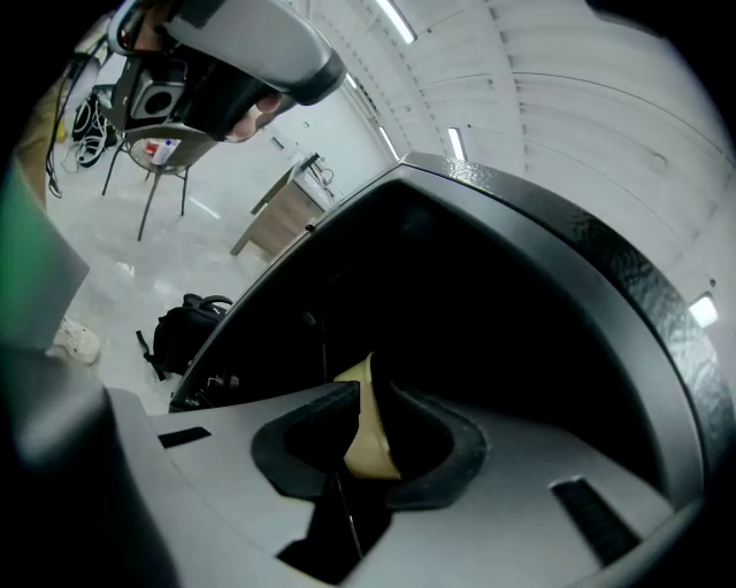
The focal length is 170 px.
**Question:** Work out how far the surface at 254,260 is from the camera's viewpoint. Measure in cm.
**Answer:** 130.7 centimetres.

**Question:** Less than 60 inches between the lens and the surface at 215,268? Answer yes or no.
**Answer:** Yes.

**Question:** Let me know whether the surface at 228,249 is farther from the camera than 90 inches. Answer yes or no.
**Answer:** No.

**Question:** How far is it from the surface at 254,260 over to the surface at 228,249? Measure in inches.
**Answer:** 9.5 inches.

